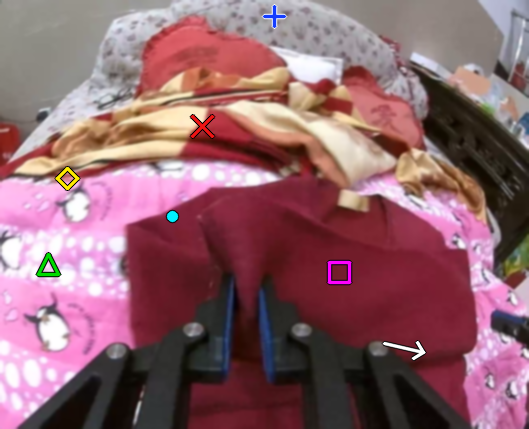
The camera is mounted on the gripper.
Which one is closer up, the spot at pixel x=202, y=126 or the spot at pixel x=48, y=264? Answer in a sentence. For the spot at pixel x=202, y=126 versus the spot at pixel x=48, y=264, closer to the camera is the spot at pixel x=48, y=264.
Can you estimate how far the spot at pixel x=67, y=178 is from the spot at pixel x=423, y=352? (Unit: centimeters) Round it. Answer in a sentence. From the spot at pixel x=423, y=352 to the spot at pixel x=67, y=178 it is 44 centimeters.
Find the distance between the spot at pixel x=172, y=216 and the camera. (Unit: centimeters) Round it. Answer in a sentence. The distance from the camera to the spot at pixel x=172, y=216 is 22 centimeters.
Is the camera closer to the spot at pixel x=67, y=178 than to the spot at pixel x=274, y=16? Yes.
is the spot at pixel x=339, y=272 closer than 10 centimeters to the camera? No.
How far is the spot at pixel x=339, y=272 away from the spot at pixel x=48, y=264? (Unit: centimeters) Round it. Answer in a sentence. The distance from the spot at pixel x=339, y=272 to the spot at pixel x=48, y=264 is 27 centimeters.
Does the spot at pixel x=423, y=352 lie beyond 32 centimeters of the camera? No.
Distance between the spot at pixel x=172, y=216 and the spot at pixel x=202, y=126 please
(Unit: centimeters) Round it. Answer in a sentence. The estimated distance from the spot at pixel x=202, y=126 to the spot at pixel x=172, y=216 is 14 centimeters.
